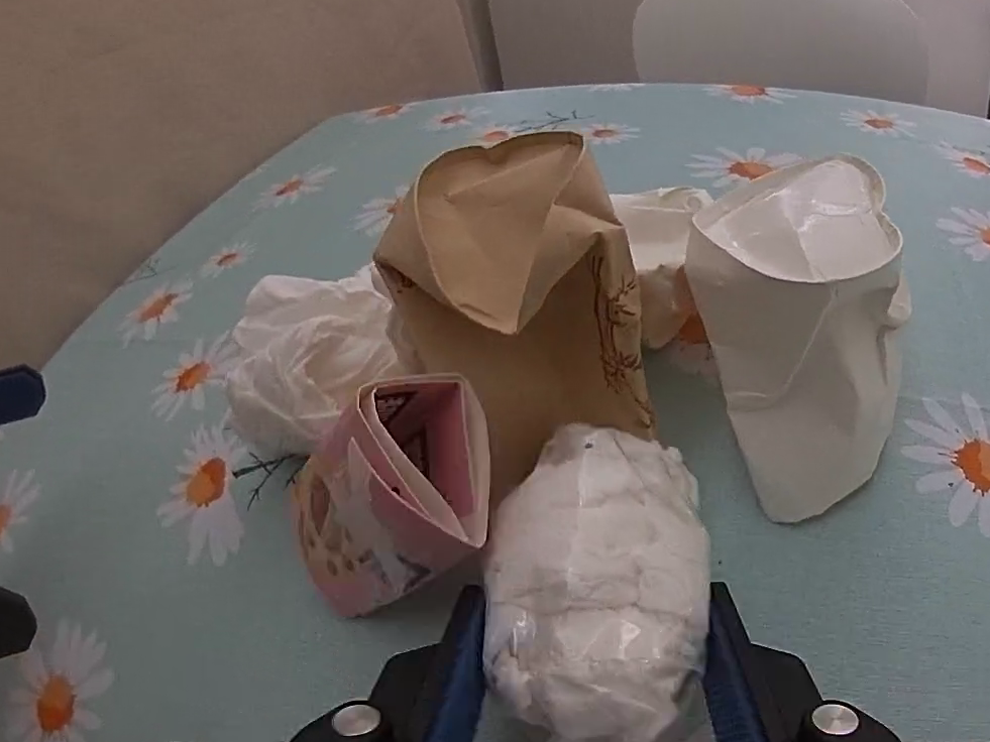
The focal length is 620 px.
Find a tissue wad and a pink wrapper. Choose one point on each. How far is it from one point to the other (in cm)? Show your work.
Tissue wad: at (598, 585), depth ≈ 10.5 cm
Pink wrapper: at (397, 493), depth ≈ 11.3 cm
Gap across the image ≈ 4.1 cm
Depth gap = 11.3 − 10.5 = 0.8 cm
Total distance = √(gap across the image² + depth gap²) = √(4.1² + 0.8²) = 4.2 cm
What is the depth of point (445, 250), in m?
0.126
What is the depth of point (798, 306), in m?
0.115
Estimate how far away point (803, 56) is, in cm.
64.0
